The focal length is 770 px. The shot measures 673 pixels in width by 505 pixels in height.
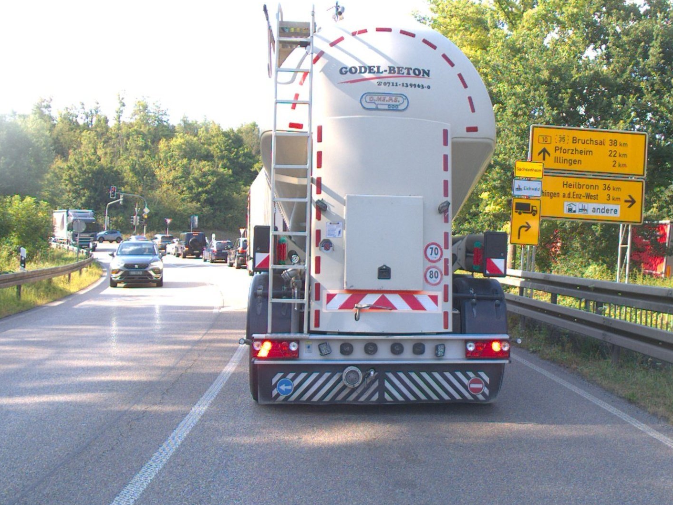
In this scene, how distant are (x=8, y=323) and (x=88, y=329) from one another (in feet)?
6.94

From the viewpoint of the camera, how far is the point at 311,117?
7409mm

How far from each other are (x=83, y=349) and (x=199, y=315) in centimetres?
578

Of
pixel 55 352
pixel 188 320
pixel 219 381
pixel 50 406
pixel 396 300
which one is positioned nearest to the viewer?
pixel 396 300

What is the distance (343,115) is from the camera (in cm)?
737

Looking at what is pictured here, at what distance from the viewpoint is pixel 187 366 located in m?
9.98

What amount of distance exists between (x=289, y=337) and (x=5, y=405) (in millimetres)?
2790

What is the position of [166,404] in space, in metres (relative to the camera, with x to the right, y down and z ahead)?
(-1.64, 1.39, 7.54)

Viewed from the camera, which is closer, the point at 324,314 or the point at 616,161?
the point at 324,314

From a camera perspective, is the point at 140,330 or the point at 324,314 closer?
the point at 324,314

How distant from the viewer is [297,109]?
754cm

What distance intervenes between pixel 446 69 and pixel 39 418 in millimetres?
4863

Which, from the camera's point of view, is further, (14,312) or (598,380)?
(14,312)

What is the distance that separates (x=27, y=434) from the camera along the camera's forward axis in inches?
252

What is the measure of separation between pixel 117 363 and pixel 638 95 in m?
20.3

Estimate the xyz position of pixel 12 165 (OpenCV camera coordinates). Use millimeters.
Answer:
(-19418, -4974, 47651)

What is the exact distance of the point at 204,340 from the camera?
502 inches

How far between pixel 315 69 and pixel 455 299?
2740 mm

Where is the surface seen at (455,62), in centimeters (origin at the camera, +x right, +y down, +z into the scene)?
(118, -180, 760)

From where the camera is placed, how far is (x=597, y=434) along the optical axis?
6.47 metres

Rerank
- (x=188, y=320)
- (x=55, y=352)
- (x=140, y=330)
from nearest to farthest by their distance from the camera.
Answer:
1. (x=55, y=352)
2. (x=140, y=330)
3. (x=188, y=320)

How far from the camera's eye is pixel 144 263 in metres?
28.4

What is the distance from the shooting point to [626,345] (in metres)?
8.96
